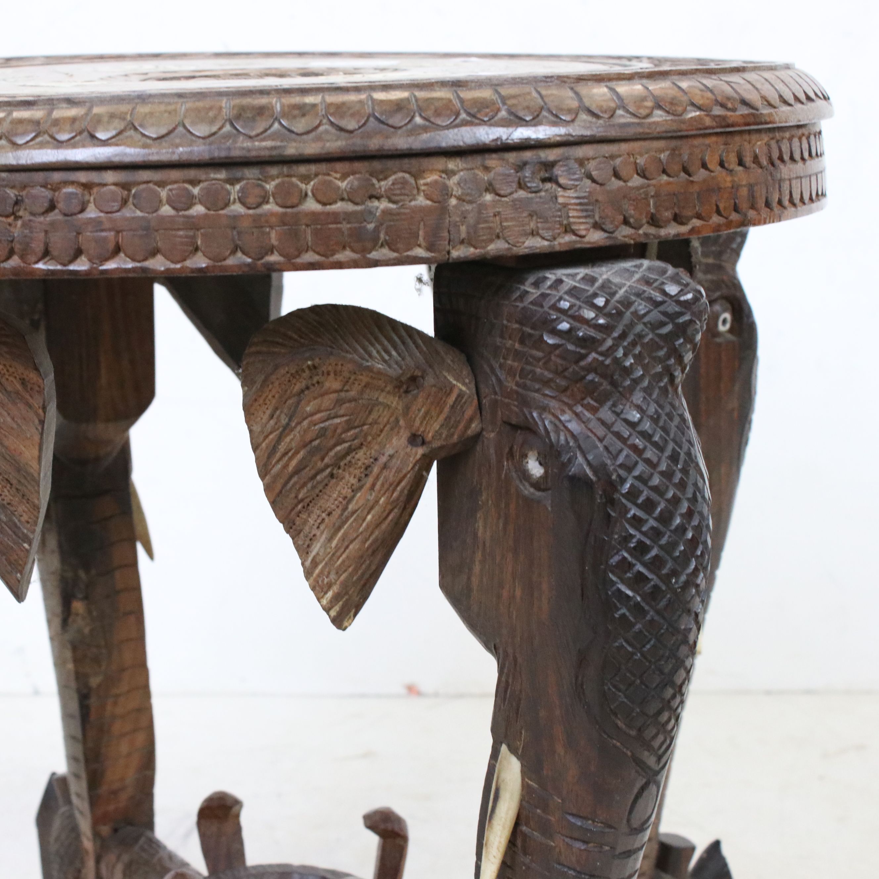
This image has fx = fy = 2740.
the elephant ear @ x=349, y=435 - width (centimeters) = 8
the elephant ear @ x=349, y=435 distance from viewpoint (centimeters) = 106
